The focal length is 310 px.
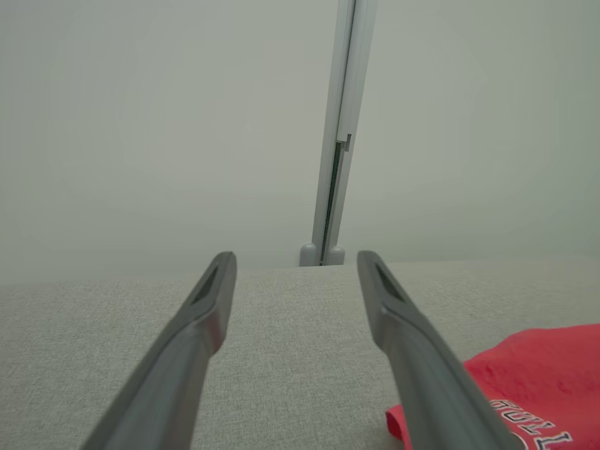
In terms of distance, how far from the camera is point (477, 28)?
601mm

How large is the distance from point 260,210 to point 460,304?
1.502ft

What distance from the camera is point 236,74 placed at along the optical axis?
57.3cm

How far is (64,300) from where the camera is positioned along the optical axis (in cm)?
32.9

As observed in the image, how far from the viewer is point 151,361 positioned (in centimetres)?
6.5

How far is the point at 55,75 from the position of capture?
51.7 cm

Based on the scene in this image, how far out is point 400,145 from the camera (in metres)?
0.678

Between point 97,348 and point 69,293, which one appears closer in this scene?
point 97,348

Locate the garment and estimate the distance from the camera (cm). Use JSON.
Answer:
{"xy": [579, 375], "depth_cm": 20.4}

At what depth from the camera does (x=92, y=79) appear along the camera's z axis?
53.0 cm

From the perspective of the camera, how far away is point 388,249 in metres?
0.790

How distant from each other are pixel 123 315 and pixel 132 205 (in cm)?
38.9

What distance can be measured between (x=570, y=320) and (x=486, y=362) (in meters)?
0.207

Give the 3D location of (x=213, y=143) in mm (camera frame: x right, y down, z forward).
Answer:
(-171, -161, 614)

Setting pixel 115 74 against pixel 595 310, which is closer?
pixel 595 310

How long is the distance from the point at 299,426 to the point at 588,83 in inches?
37.53

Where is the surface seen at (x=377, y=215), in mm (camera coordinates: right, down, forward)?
(189, -23, 743)
